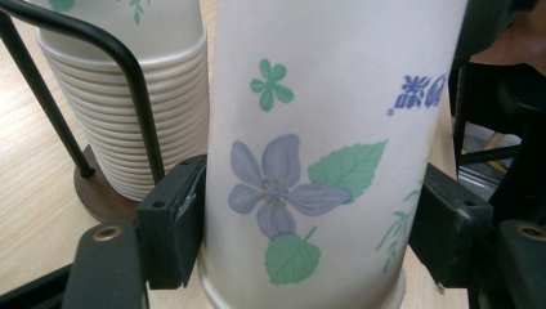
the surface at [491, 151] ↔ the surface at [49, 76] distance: 1466 millimetres
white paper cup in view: true
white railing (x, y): not in this picture
